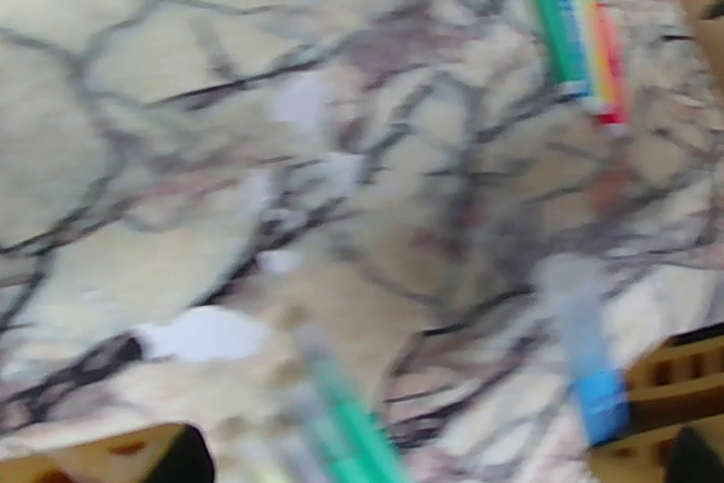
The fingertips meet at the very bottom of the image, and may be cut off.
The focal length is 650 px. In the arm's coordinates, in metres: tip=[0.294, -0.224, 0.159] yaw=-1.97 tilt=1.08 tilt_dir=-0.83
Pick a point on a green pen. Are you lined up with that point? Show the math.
Green pen: at (303, 410)
Where the gripper would land, going straight down: (145, 423)
Offset right in the picture ≈ 0.064 m
Offset up in the picture ≈ 0.012 m
Picture right, in the arm's axes = (cos(yaw), sin(yaw)) = (cos(-1.97), sin(-1.97)) = (-0.389, -0.921)
Picture up, in the arm's axes = (-sin(yaw), cos(yaw)) = (0.921, -0.389)
Move = offset right * picture right + offset up * picture up = 0.064 * (-0.389, -0.921) + 0.012 * (0.921, -0.389) = (-0.014, -0.064) m
New position = tip + move = (0.294, -0.224) + (-0.014, -0.064) = (0.280, -0.288) m
Distance to move = sqrt((-0.014)^2 + (-0.064)^2) = 0.066 m
Lined up (within 0.02 m)? 0.066 >= 0.02, so no
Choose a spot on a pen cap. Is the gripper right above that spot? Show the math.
Pen cap: at (569, 280)
Where the gripper would land, going straight down: (145, 423)
Offset right in the picture ≈ 0.062 m
Offset up in the picture ≈ 0.039 m
Picture right, in the arm's axes = (cos(yaw), sin(yaw)) = (cos(-1.97), sin(-1.97)) = (-0.389, -0.921)
Picture up, in the arm's axes = (-sin(yaw), cos(yaw)) = (0.921, -0.389)
Move = offset right * picture right + offset up * picture up = 0.062 * (-0.389, -0.921) + 0.039 * (0.921, -0.389) = (0.012, -0.072) m
New position = tip + move = (0.294, -0.224) + (0.012, -0.072) = (0.306, -0.296) m
Distance to move = sqrt(0.012^2 + (-0.072)^2) = 0.073 m
Lined up (within 0.02 m)? 0.073 >= 0.02, so no
